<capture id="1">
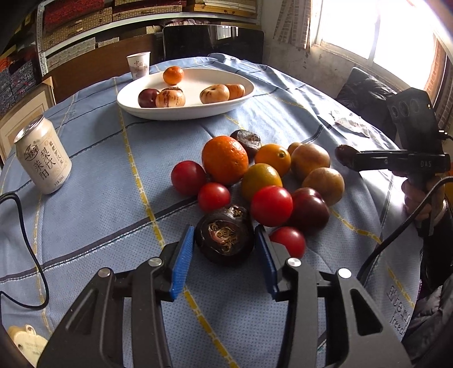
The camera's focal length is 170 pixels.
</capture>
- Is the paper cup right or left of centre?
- left
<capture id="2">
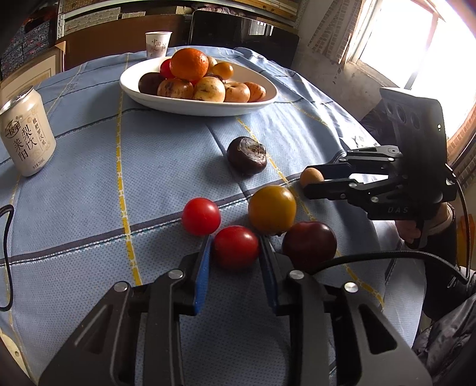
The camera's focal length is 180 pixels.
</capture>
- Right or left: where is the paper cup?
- left
